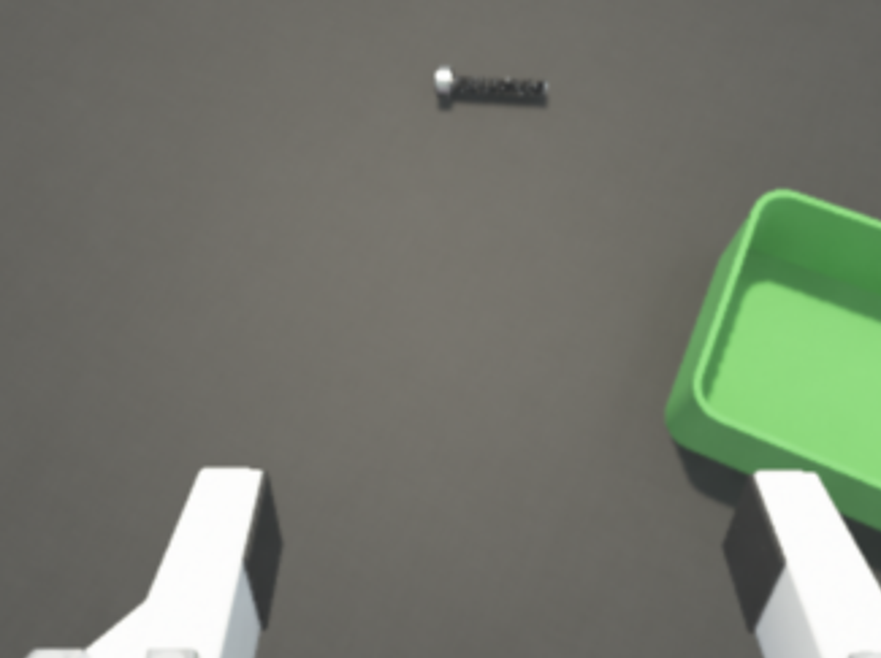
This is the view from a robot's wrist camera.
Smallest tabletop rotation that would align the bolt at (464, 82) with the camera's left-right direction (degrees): 6
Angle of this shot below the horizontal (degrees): 71
